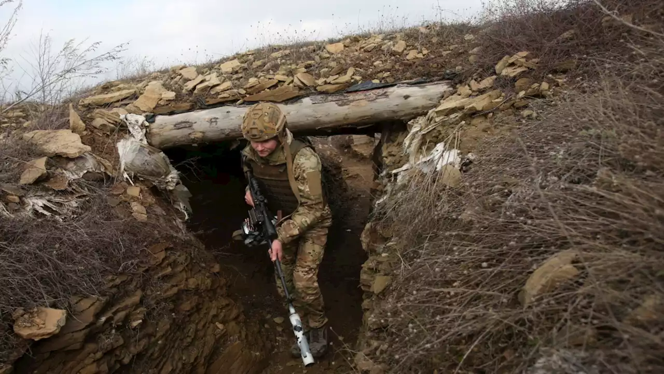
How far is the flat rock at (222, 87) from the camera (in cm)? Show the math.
Endpoints: (210, 91), (231, 83)
Actual size ≈ 29.3 cm
Apparent size = √((231 − 210)² + (91 − 83)²) = 22 px
Focal length ≈ 390 px
Distance = focal length × actual size / apparent size = 390 × 29.3 / 22 = 519.4 cm
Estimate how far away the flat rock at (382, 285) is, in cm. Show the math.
Endpoints: (390, 275), (373, 293)
Actual size ≈ 20.4 cm
Apparent size = √((390 − 373)² + (293 − 275)²) = 25 px
Distance = focal length × actual size / apparent size = 390 × 20.4 / 25 = 318.2 cm
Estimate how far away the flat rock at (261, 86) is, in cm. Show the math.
Endpoints: (245, 93), (277, 80)
Actual size ≈ 41.7 cm
Apparent size = √((277 − 245)² + (93 − 80)²) = 35 px
Distance = focal length × actual size / apparent size = 390 × 41.7 / 35 = 464.7 cm
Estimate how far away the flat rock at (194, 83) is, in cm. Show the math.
Endpoints: (183, 91), (202, 75)
Actual size ≈ 32.6 cm
Apparent size = √((202 − 183)² + (91 − 75)²) = 25 px
Distance = focal length × actual size / apparent size = 390 × 32.6 / 25 = 508.6 cm
